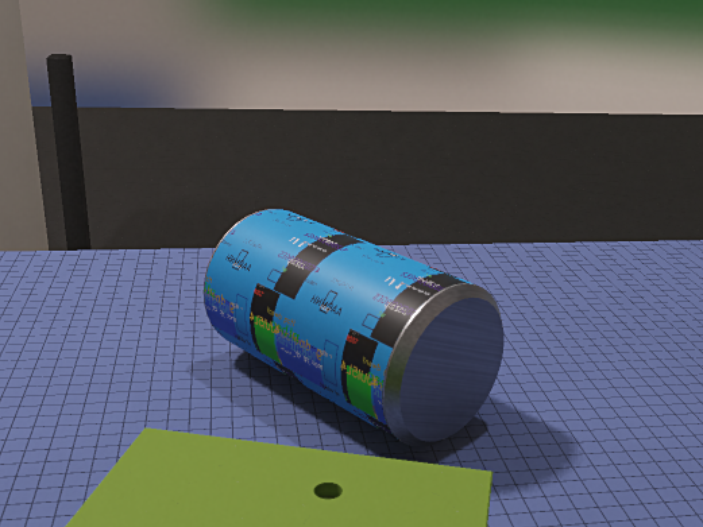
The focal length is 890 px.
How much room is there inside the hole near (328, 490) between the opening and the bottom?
Roughly 5 mm.
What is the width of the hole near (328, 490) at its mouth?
Roughly 8 mm.
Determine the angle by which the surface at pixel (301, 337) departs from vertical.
Roughly 8 deg.
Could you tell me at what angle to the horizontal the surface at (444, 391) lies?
Roughly 90 deg.
